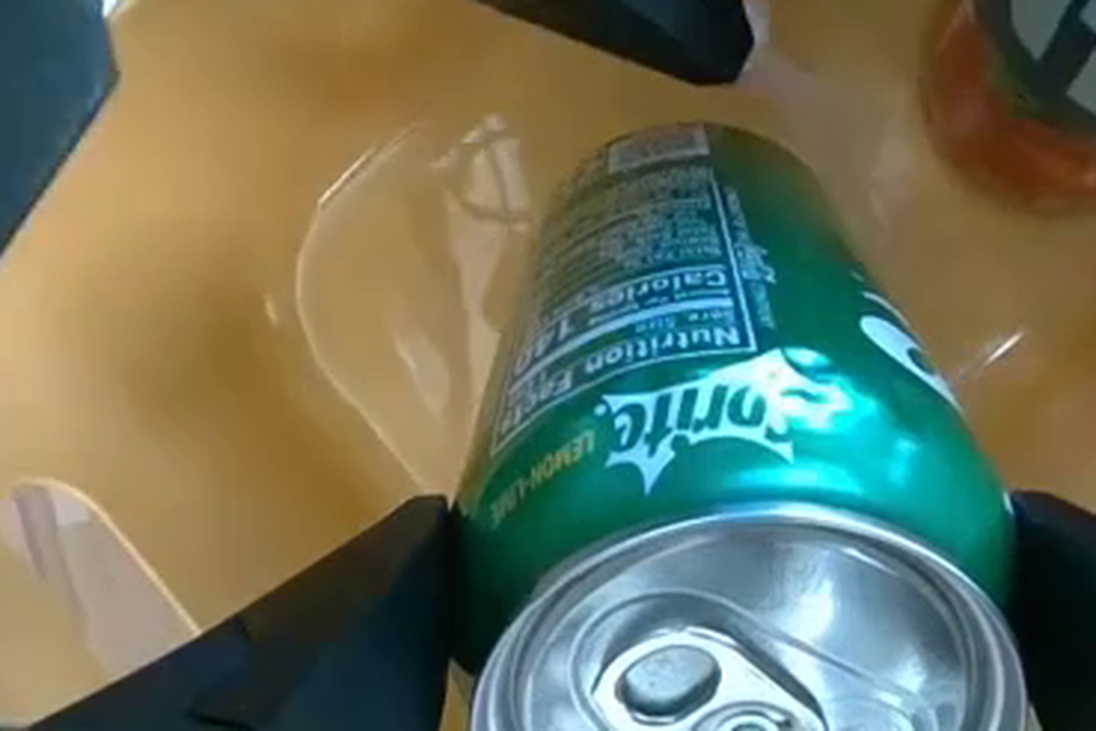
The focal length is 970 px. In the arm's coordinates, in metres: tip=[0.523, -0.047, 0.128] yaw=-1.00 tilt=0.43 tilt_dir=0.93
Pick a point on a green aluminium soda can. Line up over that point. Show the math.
Green aluminium soda can: pixel (723, 637)
Where the gripper would land: (738, 533)
Gap right in the picture ≈ 0.000 m
Gap up in the picture ≈ -0.006 m
Picture right, in the arm's axes = (cos(yaw), sin(yaw)) = (cos(-1.00), sin(-1.00)) = (0.540, -0.841)
Picture up, in the arm's axes = (-sin(yaw), cos(yaw)) = (0.841, 0.540)
Move = gap right × picture right + gap up × picture up = 0.000 × (0.540, -0.841) + (-0.006) × (0.841, 0.540) = (-0.005, -0.003) m
New position = tip + move = (0.523, -0.047) + (-0.005, -0.003) = (0.518, -0.050) m
Length of the move = √((-0.005)² + (-0.003)²) = 0.006 m
Already lined up (within 0.02 m)? 0.006 < 0.02, so yes
